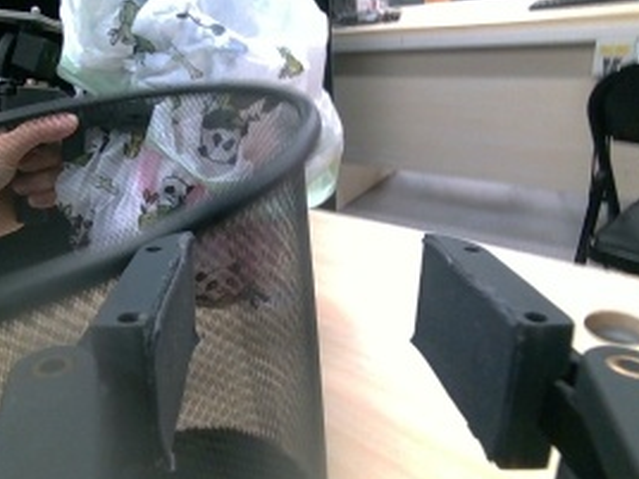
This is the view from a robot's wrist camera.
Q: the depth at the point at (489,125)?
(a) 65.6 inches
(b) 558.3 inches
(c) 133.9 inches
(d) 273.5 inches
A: (a)
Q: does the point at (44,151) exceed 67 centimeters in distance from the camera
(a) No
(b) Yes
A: (a)
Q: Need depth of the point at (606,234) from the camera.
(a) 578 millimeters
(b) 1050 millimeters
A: (b)
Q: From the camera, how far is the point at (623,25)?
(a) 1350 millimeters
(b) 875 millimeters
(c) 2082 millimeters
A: (a)
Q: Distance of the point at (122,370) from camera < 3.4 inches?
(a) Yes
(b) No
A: (a)
